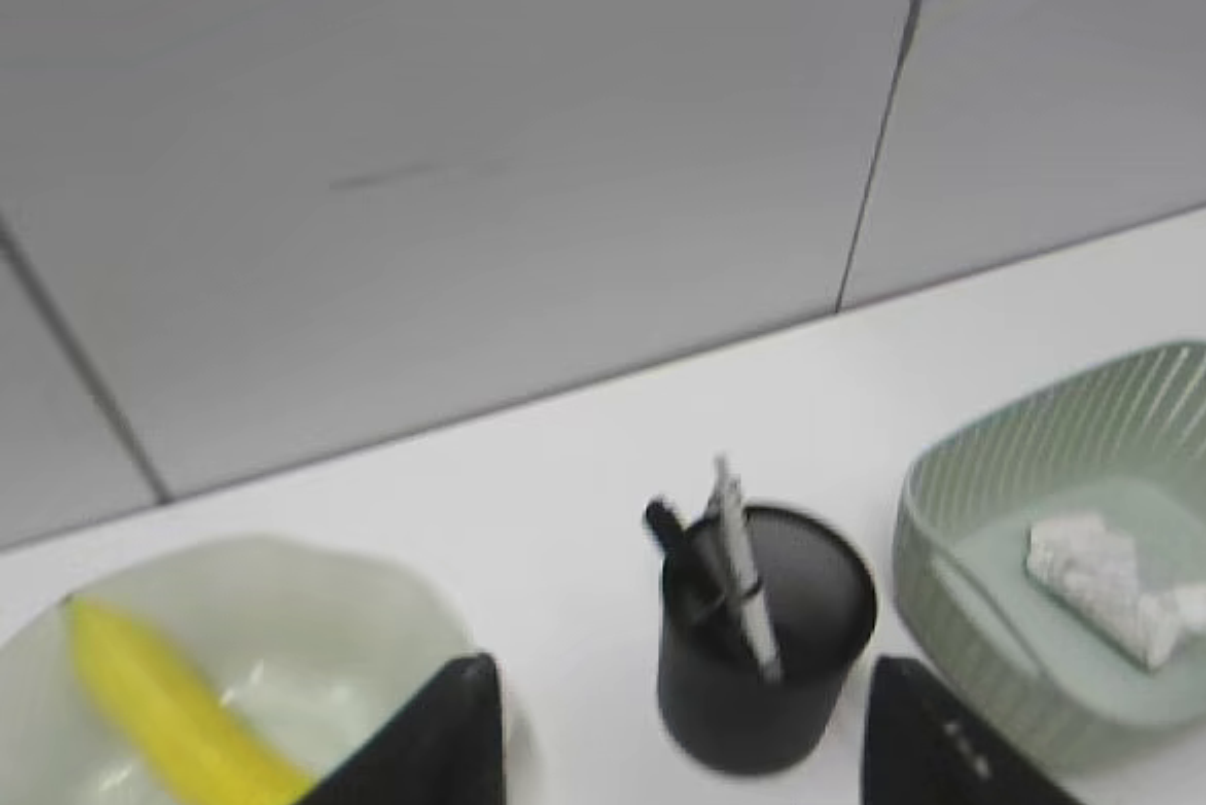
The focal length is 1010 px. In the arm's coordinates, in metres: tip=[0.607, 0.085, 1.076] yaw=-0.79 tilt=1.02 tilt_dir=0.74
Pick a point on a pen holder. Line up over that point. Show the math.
Pen holder: pixel (746, 715)
Where the gripper would land: below the image
Error right in the image ≈ 0.043 m
Error up in the image ≈ 0.103 m
Image right, in the arm's axes = (cos(yaw), sin(yaw)) = (cos(-0.79), sin(-0.79)) = (0.704, -0.710)
Image up, in the arm's axes = (-sin(yaw), cos(yaw)) = (0.710, 0.704)
Move = error right × image right + error up × image up = 0.043 × (0.704, -0.710) + 0.103 × (0.710, 0.704) = (0.103, 0.042) m
Target = tip + move = (0.607, 0.085) + (0.103, 0.042) = (0.710, 0.127) m
Distance to move = √(0.103² + 0.042²) = 0.111 m
Lined up before the move (within 0.02 m)? 0.111 ≥ 0.02, so no
